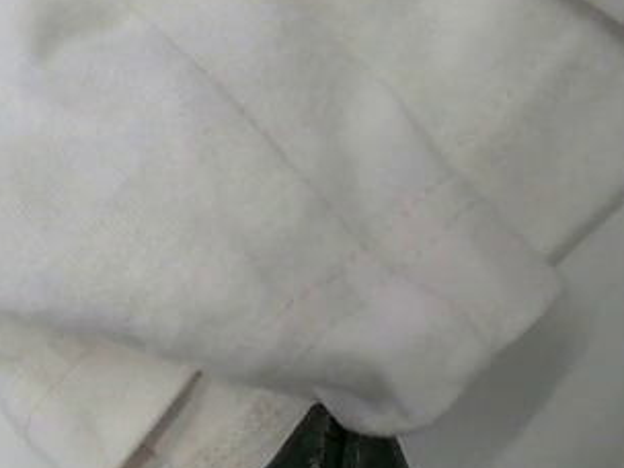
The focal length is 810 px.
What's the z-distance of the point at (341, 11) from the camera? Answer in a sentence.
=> In this image, the depth of the point at (341, 11) is roughly 5.4in.
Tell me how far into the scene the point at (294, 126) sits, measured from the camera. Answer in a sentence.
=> In this image, the depth of the point at (294, 126) is roughly 5.3in.
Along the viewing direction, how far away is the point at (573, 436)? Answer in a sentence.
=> In camera coordinates, the point at (573, 436) has a depth of 5.9in.
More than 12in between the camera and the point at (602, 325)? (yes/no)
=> No
